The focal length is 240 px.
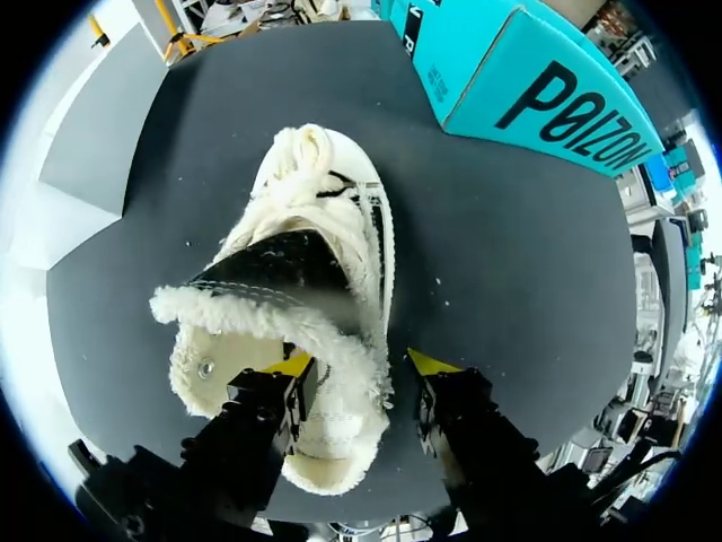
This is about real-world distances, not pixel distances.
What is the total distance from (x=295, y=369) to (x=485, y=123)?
245 mm

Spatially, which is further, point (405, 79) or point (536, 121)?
point (405, 79)

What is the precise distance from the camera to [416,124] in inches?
7.78

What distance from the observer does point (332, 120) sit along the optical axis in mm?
192

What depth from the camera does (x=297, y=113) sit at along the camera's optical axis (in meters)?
0.191

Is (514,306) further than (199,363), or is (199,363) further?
(514,306)

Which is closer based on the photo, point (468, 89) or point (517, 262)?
point (468, 89)

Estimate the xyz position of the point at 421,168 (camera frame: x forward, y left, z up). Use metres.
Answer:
(0.192, -0.051, 0.087)

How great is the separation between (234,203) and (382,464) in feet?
0.872

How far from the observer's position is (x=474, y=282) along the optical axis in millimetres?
184

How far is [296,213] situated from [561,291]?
0.264 metres

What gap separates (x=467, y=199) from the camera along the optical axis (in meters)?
0.192

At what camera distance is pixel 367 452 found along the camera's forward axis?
0.357 feet

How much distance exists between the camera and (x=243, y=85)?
19.2 cm

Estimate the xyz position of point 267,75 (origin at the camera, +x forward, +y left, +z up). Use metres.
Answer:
(0.195, 0.112, 0.228)

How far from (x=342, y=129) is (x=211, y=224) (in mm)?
144

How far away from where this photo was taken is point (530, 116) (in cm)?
14.8
